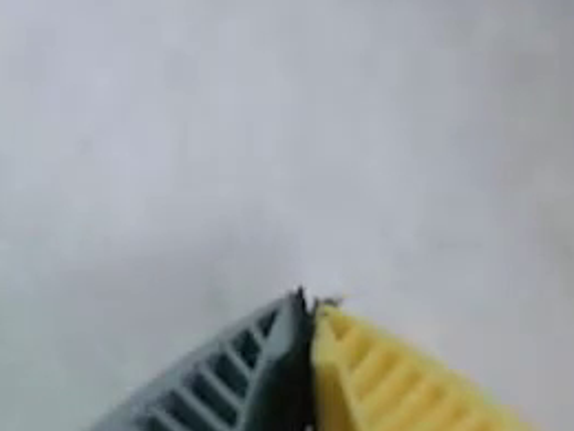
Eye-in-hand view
- Is the spot at (204, 303) in excess of 20 centimeters from the lens?
= no
- Is the spot at (277, 407) in excess of 8.6 centimeters from the lens?
= yes
- Is the spot at (102, 321) in excess of 8.4 centimeters from the lens?
= yes
- Is the spot at (263, 85) in excess of 30 centimeters from the lens?
= no
- Is the spot at (444, 416) in excess of 5.3 centimeters from the lens?
= yes
- Is the spot at (444, 292) in excess of 6.7 centimeters from the lens?
= yes
